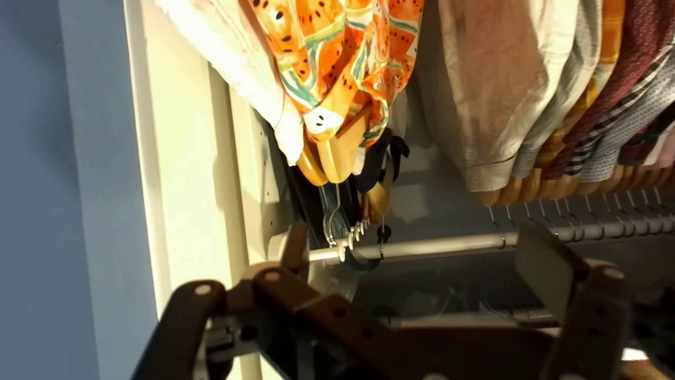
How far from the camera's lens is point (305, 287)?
10.9 centimetres

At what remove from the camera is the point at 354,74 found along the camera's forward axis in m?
0.373

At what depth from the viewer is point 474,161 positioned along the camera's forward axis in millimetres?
617

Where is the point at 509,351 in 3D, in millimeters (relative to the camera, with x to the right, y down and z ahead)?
(38, 36, 87)

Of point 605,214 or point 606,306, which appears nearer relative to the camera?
point 606,306

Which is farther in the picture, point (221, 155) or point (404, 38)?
point (404, 38)

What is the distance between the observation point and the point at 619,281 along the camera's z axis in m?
0.111

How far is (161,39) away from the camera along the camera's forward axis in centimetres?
29.4

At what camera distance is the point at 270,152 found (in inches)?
16.10

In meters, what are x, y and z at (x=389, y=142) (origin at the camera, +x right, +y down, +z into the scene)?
(0.082, -0.083, 0.638)

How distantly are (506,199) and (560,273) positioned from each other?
50.7cm

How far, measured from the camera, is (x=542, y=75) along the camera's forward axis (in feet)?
1.406

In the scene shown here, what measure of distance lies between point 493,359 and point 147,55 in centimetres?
28.8

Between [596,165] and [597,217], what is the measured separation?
11.7 cm

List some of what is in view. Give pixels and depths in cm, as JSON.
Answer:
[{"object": "orange shirt", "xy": [337, 47], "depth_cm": 35.9}, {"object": "clothes rail", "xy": [449, 246], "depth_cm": 64.1}]

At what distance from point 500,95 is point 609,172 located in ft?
0.641

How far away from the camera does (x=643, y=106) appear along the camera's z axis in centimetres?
44.5
